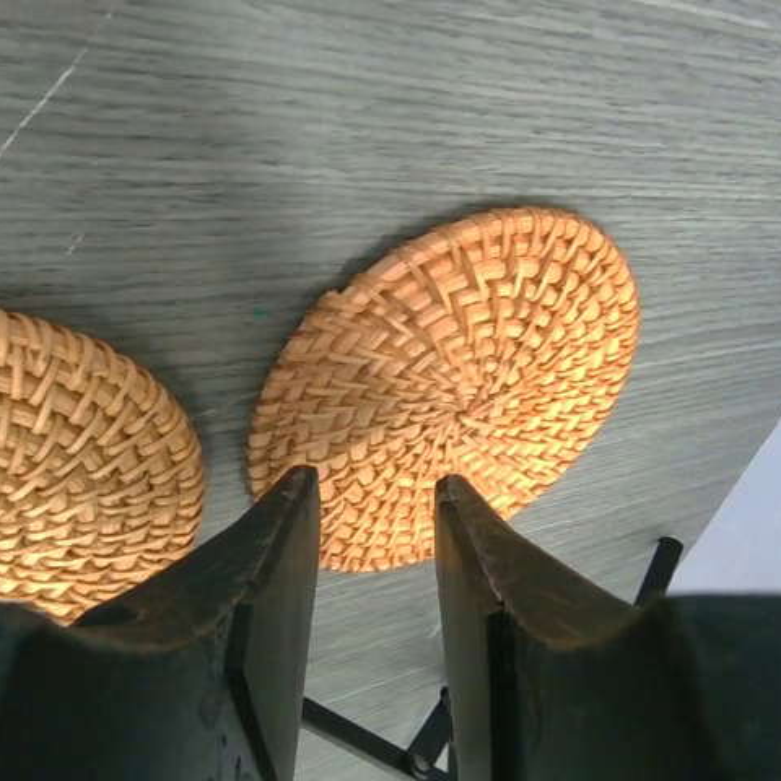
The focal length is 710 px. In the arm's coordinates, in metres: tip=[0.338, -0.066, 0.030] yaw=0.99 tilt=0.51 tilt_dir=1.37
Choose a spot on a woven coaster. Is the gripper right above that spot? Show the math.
Woven coaster: pixel (451, 366)
Going straight down, the gripper lands at: (349, 449)
Offset right in the image ≈ 0.024 m
Offset up in the image ≈ 0.016 m
Image right, in the arm's axes = (cos(yaw), sin(yaw)) = (cos(0.99), sin(0.99)) = (0.549, 0.836)
Image up, in the arm's axes = (-sin(yaw), cos(yaw)) = (-0.836, 0.549)
Move = offset right × image right + offset up × image up = 0.024 × (0.549, 0.836) + 0.016 × (-0.836, 0.549) = (0.000, 0.029) m
New position = tip + move = (0.338, -0.066) + (0.000, 0.029) = (0.338, -0.037) m
Length of the move = √(0.000² + 0.029²) = 0.029 m
Lined up (within 0.02 m)? 0.029 ≥ 0.02, so no
